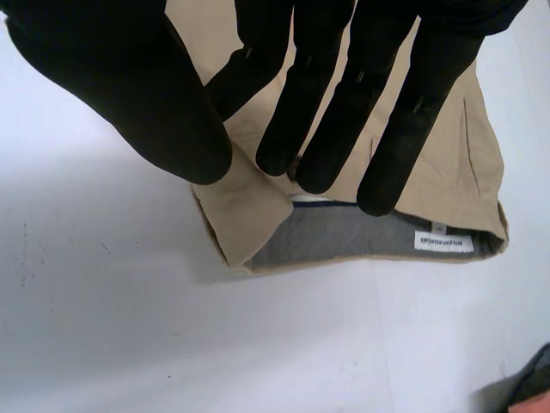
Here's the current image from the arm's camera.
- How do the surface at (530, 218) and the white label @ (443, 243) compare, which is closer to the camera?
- Out of the surface at (530, 218) and the white label @ (443, 243), closest to the camera is the white label @ (443, 243).
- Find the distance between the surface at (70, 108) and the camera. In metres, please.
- Measured from the camera, the surface at (70, 108) is 0.189 metres away.
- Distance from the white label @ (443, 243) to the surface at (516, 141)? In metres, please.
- Measured point to point, the surface at (516, 141) and the white label @ (443, 243) are 0.249 metres apart.
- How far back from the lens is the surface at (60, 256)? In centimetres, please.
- Measured from the camera, the surface at (60, 256) is 17.4 centimetres away.
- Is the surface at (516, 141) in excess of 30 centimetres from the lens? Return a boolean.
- True
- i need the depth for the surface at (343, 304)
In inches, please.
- Relative to the camera, the surface at (343, 304) sits at a depth of 10.0 inches.
